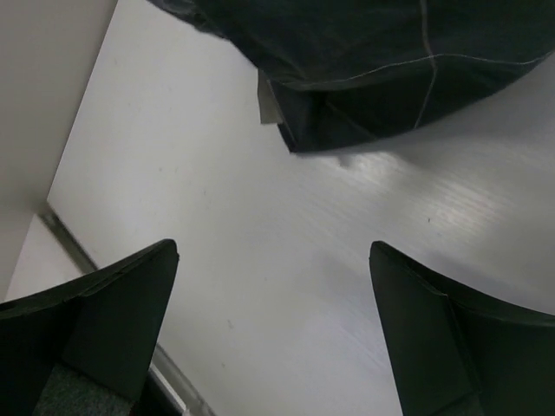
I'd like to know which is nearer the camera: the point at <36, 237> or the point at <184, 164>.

The point at <184, 164>.

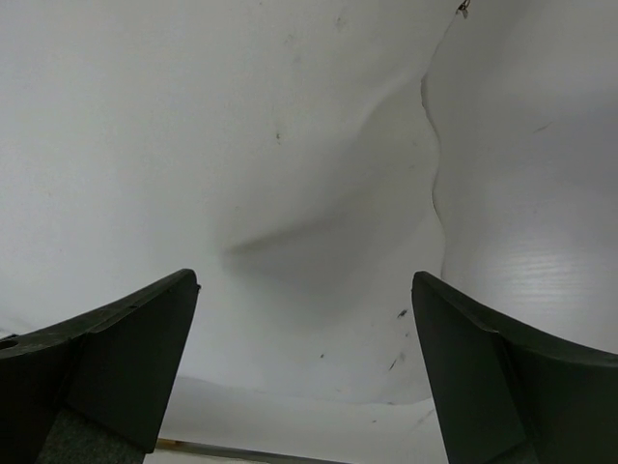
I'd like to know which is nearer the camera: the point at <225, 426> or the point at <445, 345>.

The point at <445, 345>.

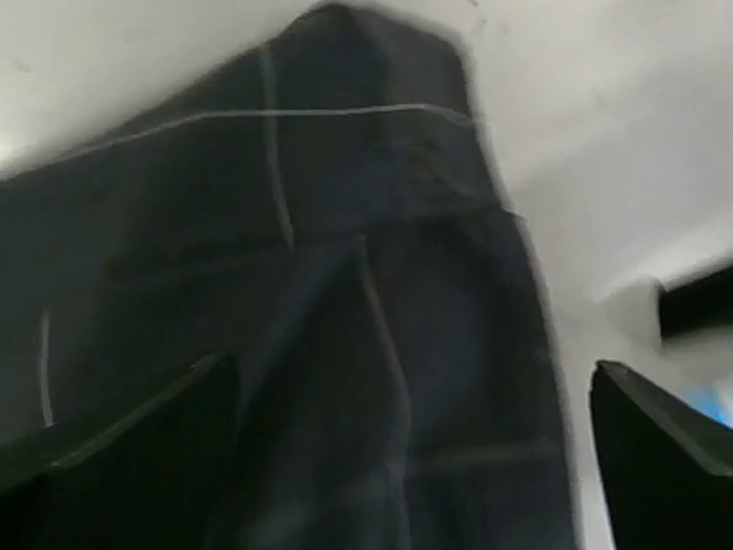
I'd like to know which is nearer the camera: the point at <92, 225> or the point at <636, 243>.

The point at <92, 225>.

